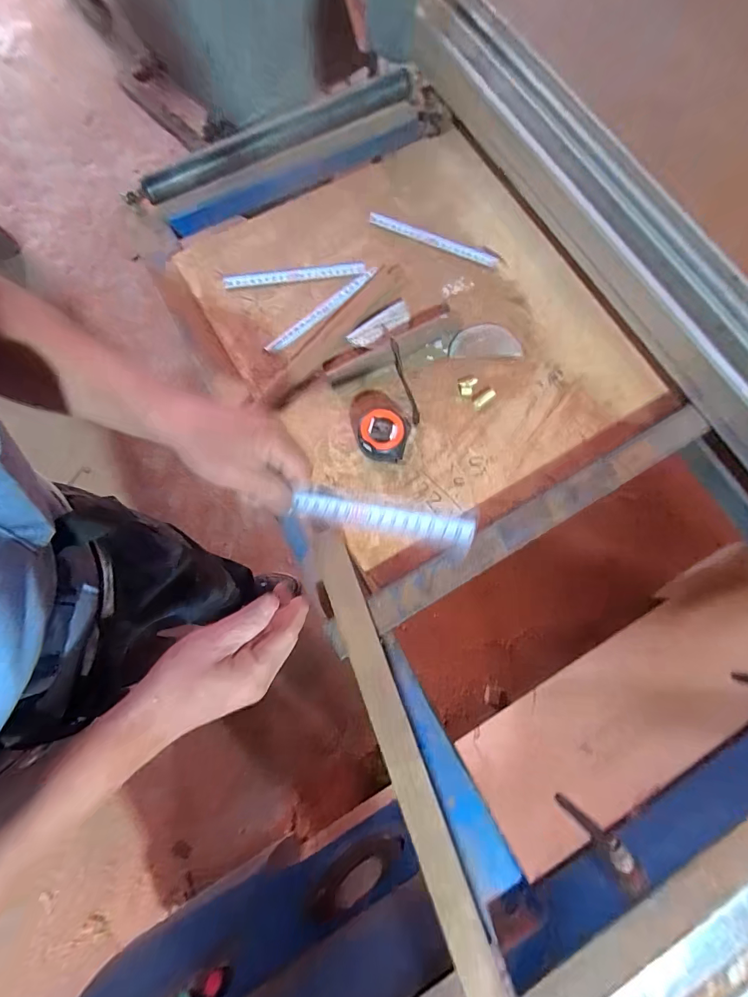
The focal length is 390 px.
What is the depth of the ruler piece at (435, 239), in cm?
56.9
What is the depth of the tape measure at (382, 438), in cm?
47.4
